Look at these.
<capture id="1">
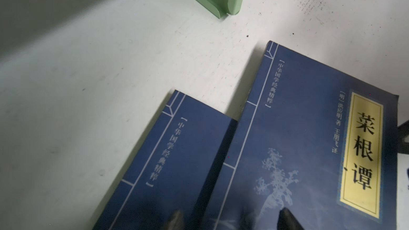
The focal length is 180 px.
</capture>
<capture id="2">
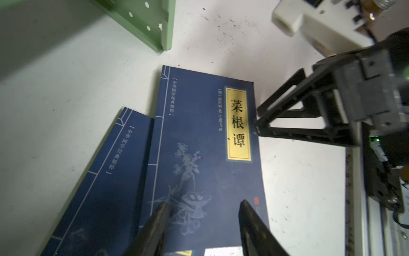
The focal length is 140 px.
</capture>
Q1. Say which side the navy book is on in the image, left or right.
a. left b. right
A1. a

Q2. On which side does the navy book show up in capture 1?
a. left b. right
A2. b

